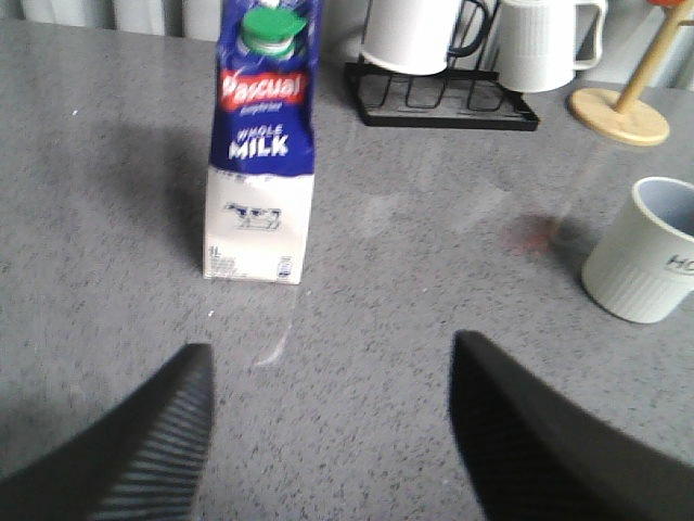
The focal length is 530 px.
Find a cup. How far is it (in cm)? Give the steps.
Pixel: (538, 62)
Endpoints: (500, 46), (601, 46)
Size in the image = 601 − 500 = 101 px
Actual size ≈ 10.7 cm
Distance from the camera = focal length × actual size / size in the image = 530 × 10.7 / 101 = 56.1 cm
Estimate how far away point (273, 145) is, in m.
0.328
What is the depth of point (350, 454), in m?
0.327
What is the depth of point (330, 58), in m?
0.721
